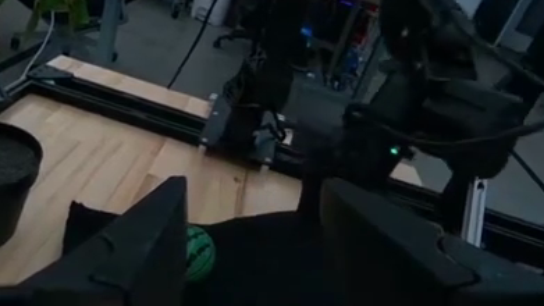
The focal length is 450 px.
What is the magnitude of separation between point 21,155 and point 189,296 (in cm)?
23.0

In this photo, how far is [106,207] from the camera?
0.546 m

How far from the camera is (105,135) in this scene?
678mm

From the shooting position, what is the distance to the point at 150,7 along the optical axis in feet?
14.891

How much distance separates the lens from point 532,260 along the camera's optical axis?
0.798 metres

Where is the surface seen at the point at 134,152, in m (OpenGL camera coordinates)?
(-0.211, 0.001, -0.668)

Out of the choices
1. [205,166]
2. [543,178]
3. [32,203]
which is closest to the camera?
[32,203]

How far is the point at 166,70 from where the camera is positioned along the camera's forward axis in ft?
10.646

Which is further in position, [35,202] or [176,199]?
[35,202]

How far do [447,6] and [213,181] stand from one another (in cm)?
39.0

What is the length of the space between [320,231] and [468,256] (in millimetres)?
580

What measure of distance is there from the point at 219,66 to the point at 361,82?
4.081ft

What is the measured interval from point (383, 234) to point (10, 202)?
1.388 feet

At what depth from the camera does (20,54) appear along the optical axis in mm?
2836

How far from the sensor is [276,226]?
0.620 meters

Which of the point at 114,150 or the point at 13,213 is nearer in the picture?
the point at 13,213

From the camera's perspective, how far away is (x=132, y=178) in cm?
61.3

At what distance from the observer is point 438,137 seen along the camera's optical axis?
16.63 inches

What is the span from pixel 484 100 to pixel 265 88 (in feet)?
1.121

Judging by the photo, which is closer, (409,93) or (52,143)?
(409,93)

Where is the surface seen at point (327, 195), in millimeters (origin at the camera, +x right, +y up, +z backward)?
(12, -9, -105)

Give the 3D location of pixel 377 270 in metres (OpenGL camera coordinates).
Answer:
(0.018, -0.020, -0.081)

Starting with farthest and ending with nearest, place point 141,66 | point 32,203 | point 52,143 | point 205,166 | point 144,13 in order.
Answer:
point 144,13 → point 141,66 → point 205,166 → point 52,143 → point 32,203
